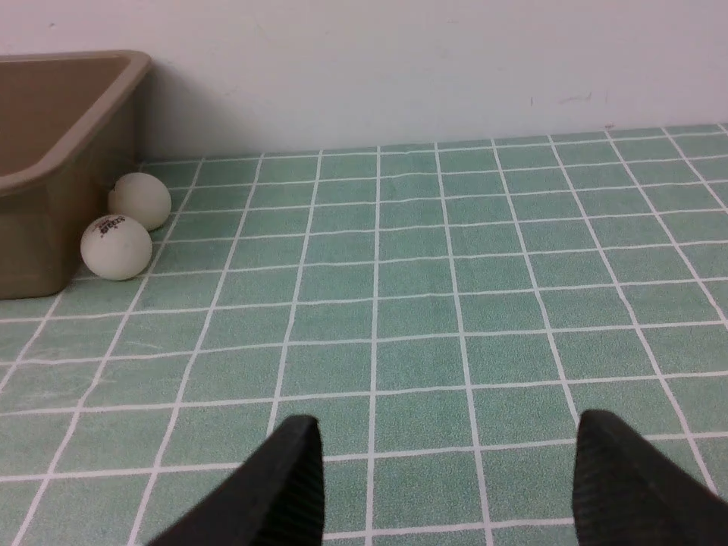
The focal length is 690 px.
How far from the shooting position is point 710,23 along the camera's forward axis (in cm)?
52.1

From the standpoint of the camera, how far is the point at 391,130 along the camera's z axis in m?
0.580

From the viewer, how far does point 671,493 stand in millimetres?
84

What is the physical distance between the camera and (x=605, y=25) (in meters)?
0.525

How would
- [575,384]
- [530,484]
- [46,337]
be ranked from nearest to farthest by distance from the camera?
[530,484] → [575,384] → [46,337]

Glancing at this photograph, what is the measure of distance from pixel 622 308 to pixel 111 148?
35.1cm

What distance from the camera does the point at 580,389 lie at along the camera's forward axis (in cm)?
32.6

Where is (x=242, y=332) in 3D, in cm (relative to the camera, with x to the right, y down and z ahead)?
(-6.7, 3.3, 39.0)

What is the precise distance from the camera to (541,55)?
0.541 metres

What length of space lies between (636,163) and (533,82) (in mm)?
106

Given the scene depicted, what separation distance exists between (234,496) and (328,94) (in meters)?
0.506

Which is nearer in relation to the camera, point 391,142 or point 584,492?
point 584,492

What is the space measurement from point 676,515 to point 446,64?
0.508 metres

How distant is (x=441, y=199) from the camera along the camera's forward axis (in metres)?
0.499

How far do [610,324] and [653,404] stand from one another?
2.43 inches

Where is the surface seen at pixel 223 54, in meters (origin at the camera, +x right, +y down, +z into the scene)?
(-0.108, -0.169, 0.549)

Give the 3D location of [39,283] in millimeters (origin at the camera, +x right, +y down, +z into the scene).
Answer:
(-191, 6, 427)

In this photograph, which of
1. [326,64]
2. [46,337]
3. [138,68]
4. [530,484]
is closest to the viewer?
[530,484]

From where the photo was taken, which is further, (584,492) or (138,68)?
(138,68)

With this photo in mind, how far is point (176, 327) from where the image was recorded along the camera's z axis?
40.1cm

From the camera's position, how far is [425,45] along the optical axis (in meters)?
0.539

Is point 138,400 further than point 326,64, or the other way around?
point 326,64

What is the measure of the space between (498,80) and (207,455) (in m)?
0.379
